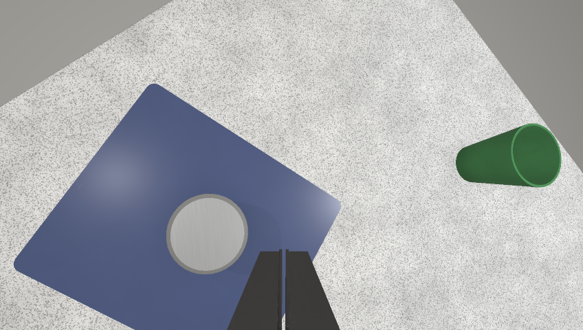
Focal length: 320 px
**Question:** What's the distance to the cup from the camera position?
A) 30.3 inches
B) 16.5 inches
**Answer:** B

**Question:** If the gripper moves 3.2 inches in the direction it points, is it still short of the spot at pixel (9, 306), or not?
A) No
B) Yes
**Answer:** B

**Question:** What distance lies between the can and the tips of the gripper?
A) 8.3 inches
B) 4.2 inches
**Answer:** A

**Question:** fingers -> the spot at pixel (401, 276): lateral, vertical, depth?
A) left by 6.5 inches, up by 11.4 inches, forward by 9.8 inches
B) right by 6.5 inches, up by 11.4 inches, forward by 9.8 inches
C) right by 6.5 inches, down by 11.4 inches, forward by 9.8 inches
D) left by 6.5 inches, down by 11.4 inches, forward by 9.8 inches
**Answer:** C

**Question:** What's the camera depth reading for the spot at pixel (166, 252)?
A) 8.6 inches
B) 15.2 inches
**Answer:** B

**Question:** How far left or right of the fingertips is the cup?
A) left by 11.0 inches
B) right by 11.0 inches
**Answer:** B

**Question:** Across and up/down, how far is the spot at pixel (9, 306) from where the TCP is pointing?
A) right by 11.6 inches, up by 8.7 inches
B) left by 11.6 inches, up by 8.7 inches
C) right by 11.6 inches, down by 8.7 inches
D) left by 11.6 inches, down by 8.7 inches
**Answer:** D

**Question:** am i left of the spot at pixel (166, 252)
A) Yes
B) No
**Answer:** B

